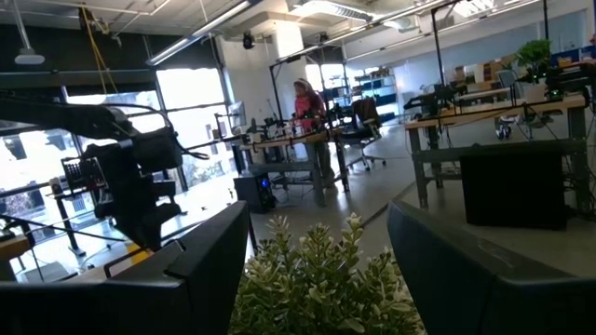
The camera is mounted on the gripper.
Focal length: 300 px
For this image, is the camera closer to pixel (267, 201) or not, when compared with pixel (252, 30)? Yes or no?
yes

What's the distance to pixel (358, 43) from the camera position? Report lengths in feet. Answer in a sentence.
That's 15.0 feet.

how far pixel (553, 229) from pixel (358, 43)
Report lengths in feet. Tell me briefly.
Straight line: 11.5 feet.

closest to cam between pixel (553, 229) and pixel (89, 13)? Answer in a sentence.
The closer one is pixel (553, 229).

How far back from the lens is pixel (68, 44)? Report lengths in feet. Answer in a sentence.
It's roughly 12.0 feet from the lens.

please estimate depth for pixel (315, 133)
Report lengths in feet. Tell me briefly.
10.5 feet from the camera.

